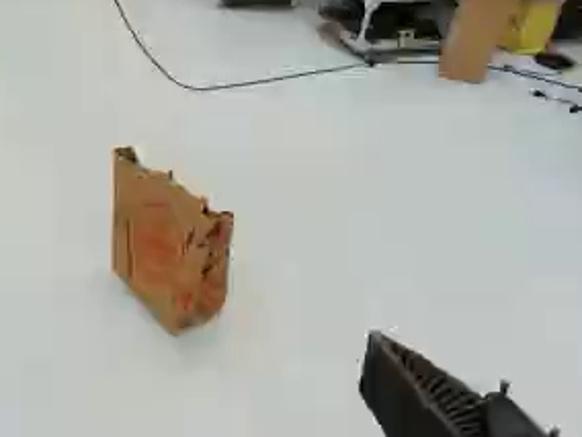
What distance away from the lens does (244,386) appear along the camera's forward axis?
1.145 meters

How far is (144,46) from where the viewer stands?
8.606ft

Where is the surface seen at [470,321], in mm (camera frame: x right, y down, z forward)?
(459, 278, 1458)

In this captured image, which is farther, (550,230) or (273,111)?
(273,111)

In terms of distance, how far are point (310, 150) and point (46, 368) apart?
4.336ft

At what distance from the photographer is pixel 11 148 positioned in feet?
5.592

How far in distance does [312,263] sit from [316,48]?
71.12 inches

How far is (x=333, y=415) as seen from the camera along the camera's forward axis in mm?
1140

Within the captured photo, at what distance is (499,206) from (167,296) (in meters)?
1.278

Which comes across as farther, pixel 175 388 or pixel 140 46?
pixel 140 46

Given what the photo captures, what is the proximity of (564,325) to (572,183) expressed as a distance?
81.9 centimetres

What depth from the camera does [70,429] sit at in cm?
95.9

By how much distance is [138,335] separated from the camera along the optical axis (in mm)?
1183

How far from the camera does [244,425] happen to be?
3.506 feet

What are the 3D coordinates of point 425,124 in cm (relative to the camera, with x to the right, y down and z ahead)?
(55.5, -40.9, 236.2)

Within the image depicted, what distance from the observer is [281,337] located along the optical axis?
127.7 centimetres

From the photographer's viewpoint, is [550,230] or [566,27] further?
[566,27]

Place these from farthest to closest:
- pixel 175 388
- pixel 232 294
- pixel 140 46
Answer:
pixel 140 46 > pixel 232 294 > pixel 175 388

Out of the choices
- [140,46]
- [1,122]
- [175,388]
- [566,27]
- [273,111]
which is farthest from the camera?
[566,27]

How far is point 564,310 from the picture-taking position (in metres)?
1.563

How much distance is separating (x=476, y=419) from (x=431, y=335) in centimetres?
129.7

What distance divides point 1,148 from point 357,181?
1.358 meters

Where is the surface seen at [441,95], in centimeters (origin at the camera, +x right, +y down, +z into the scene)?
(69.2, -59.1, 263.6)
